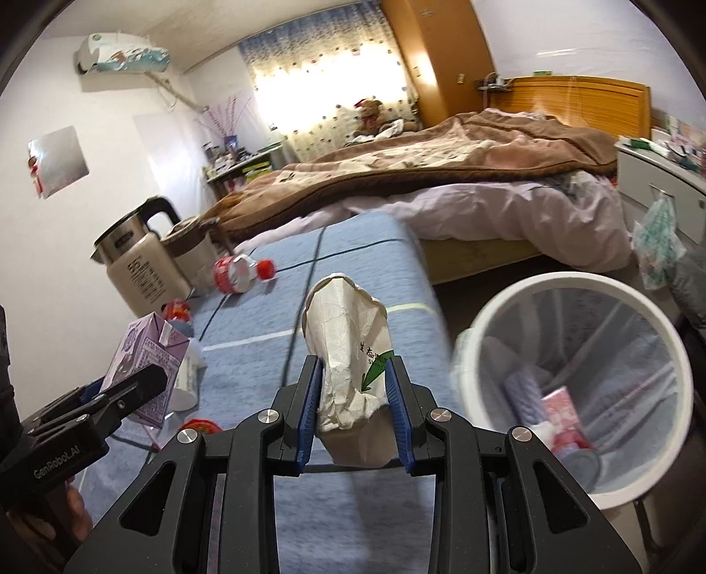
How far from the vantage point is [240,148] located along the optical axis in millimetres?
2314

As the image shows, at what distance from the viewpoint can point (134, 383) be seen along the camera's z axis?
0.353ft

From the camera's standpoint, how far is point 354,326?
0.123 meters

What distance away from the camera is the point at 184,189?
5.950 ft

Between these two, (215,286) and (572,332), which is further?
(215,286)

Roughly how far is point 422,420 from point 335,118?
2811 mm

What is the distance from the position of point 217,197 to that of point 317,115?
49.70 inches

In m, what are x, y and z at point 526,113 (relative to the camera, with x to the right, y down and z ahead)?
(1.023, -1.076, 1.060)

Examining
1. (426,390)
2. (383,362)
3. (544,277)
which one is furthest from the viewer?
(544,277)

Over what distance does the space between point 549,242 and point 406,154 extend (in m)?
0.884

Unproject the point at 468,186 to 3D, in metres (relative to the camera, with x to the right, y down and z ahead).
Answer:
(0.281, -0.264, 0.569)

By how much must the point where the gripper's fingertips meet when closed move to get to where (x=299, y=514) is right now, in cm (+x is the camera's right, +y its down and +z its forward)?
(-3.6, 10.9, 0.8)

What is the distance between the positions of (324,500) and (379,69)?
2.911 m

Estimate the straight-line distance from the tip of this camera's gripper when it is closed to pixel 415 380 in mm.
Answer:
91

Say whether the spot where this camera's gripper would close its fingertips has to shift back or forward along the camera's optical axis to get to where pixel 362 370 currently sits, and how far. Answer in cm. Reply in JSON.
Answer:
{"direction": "back", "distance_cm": 1.9}

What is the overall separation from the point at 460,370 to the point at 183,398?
0.266m

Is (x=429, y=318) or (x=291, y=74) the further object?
(x=291, y=74)

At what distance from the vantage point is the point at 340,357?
0.105 metres

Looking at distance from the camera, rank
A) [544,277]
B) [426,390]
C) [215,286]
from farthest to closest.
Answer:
[215,286] → [544,277] → [426,390]

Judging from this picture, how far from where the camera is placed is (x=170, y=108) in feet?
5.164

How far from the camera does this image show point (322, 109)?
2188 mm

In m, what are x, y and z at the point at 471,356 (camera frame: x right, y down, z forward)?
(0.096, 0.047, 0.199)

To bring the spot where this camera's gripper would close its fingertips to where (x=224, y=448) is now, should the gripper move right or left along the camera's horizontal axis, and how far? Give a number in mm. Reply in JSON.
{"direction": "left", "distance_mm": 39}

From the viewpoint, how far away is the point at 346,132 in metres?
2.311

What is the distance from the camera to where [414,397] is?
0.285ft

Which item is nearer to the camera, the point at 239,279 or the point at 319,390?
the point at 319,390

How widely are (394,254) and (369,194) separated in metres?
0.358
